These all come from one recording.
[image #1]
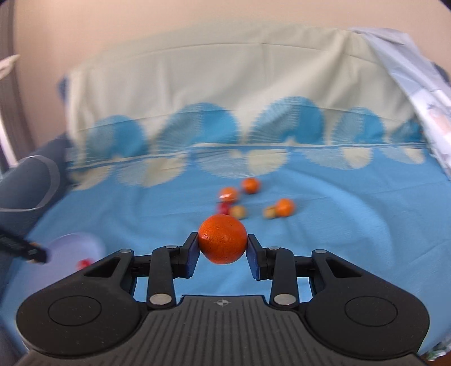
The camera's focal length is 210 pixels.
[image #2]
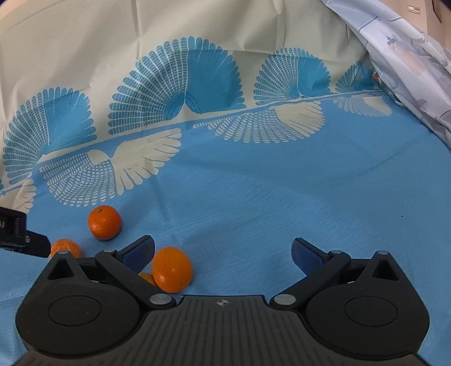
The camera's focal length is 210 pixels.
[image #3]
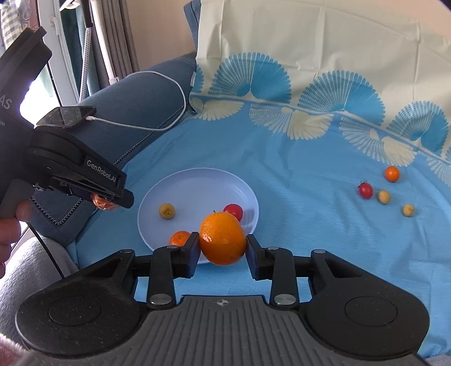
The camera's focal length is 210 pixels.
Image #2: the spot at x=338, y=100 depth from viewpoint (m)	0.43
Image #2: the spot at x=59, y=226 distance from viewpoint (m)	0.22
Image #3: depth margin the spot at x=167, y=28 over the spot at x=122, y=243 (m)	0.41
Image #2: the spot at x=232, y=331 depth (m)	0.04
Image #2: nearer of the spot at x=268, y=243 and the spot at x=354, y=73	spot at x=268, y=243
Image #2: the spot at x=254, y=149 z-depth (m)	0.30
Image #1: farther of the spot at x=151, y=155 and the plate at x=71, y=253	spot at x=151, y=155
